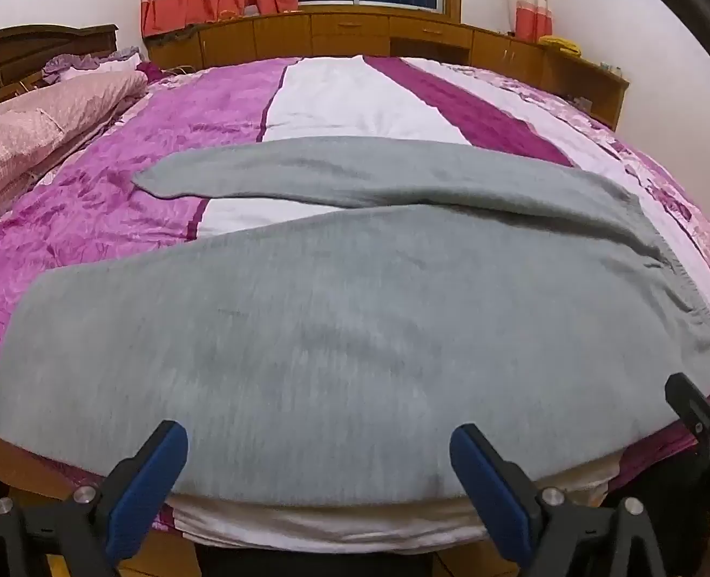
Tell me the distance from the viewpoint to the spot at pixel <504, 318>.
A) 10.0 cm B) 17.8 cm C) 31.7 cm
B
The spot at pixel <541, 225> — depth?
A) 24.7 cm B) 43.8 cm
A
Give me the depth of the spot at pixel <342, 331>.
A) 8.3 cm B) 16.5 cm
B
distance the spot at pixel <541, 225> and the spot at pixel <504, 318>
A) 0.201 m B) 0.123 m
B
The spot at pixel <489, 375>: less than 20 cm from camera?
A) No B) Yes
B
